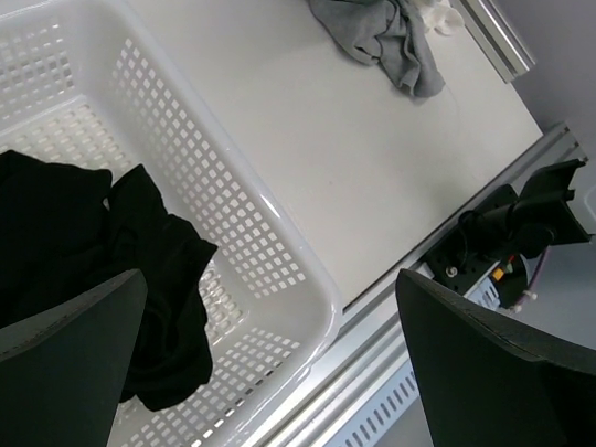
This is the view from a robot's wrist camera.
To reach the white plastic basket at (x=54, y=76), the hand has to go left.
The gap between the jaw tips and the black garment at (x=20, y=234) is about 9.5 inches.
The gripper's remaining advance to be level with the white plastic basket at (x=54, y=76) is 10.1 inches.
